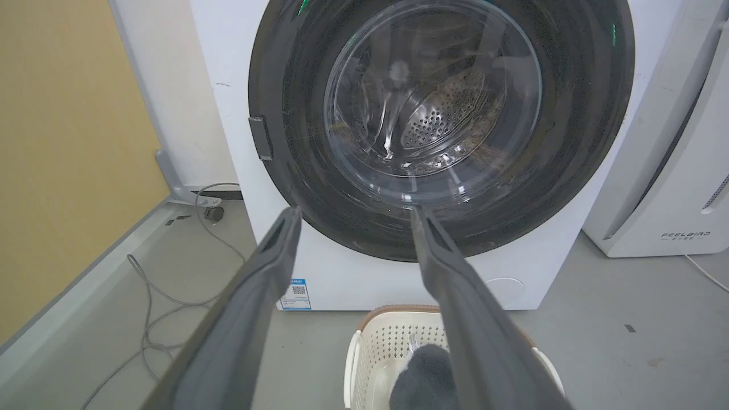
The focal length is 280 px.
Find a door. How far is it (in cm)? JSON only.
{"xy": [569, 142], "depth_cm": 37.1}
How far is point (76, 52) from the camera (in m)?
0.66
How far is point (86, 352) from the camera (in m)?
0.62
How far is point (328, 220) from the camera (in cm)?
45.9
